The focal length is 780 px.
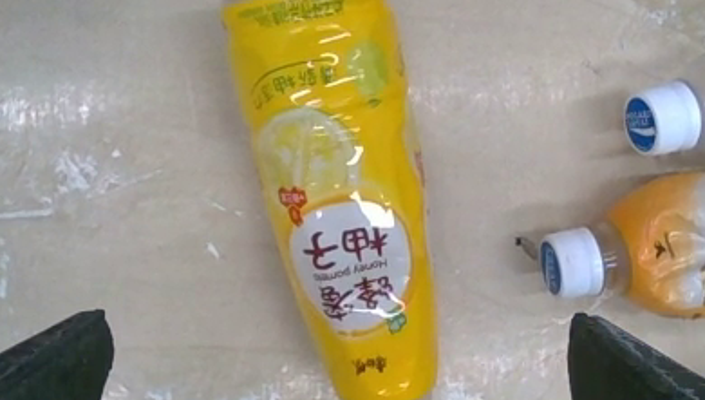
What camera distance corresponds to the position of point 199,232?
1.130 feet

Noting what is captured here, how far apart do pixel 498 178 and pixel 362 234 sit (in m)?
0.10

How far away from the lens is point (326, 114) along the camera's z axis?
0.928 feet

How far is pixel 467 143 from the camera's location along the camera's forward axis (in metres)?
0.36

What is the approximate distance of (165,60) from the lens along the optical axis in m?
0.34

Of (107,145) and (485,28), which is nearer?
(107,145)

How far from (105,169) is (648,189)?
23.7 centimetres

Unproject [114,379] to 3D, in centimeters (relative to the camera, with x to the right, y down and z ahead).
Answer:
(-10.4, 7.8, 34.3)

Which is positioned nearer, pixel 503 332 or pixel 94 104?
pixel 94 104

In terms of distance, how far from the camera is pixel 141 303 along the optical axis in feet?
1.12

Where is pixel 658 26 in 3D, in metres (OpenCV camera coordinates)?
(0.150, -0.085, 0.373)

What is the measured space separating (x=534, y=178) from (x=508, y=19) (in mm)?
76

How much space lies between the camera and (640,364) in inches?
4.34

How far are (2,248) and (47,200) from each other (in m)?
0.03

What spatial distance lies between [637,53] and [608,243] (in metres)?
0.10

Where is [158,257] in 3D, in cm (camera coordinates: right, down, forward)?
(-8.5, 2.5, 34.2)

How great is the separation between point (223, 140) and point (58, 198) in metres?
0.07

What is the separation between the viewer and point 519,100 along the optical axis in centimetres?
36.4

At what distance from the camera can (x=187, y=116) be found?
1.115ft

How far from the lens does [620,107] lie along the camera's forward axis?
0.37 m
